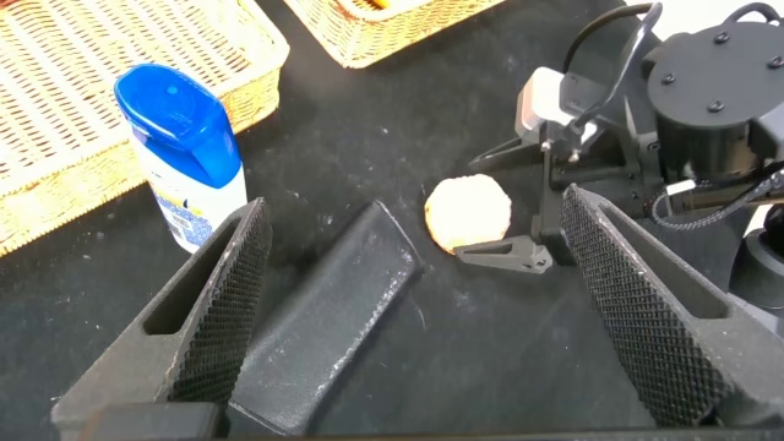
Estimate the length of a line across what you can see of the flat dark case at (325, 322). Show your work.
Real span: about 6.4 cm
Edges: (289, 297), (362, 347)
Span in pixels = sqrt((362 - 289)^2 + (347 - 297)^2) = 88 px
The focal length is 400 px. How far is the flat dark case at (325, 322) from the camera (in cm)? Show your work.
Depth = focal length * real span / span in pixels = 400 * 6.4 / 88 = 29.1 cm
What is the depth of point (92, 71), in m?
0.319
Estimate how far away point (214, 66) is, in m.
0.359
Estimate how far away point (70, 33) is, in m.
0.325
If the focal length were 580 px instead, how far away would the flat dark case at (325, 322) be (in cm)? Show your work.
Depth = focal length * real span / span in pixels = 580 * 6.4 / 88 = 42.2 cm
